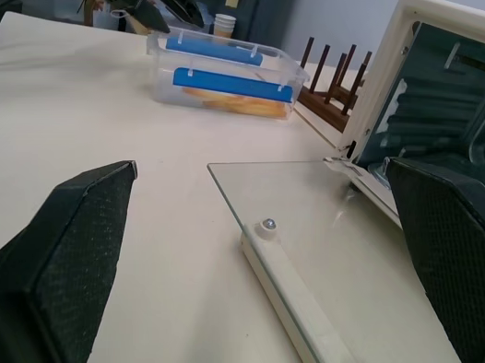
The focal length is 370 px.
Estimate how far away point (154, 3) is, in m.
0.456
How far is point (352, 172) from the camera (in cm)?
32.6
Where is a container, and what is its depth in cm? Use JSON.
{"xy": [209, 72], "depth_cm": 41.5}
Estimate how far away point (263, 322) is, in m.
0.208
